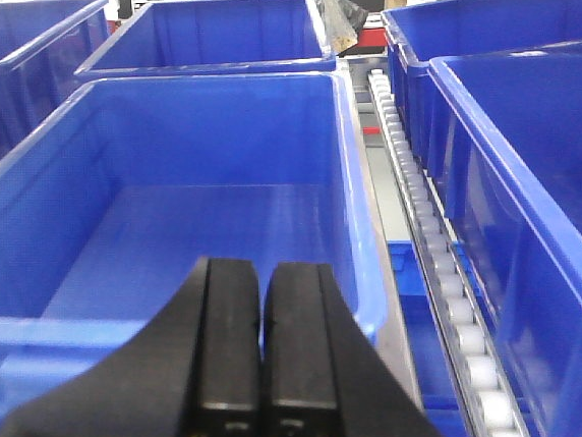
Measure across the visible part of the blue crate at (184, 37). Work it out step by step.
Actual span ≈ 35.5 cm
Opposite edges: (106, 41), (324, 31)
Apparent span = √((324 − 106)² + (41 − 31)²) = 218 px
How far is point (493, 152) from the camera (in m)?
0.427
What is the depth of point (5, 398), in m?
0.311
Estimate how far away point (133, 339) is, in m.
0.088
